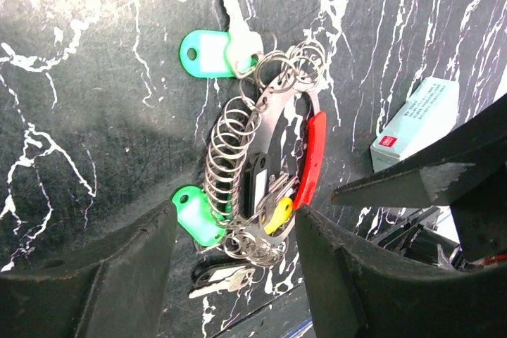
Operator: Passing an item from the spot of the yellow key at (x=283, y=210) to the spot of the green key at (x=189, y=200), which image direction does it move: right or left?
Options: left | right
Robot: left
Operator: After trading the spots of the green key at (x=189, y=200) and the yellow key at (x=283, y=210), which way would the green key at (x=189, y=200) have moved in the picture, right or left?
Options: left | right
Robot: right
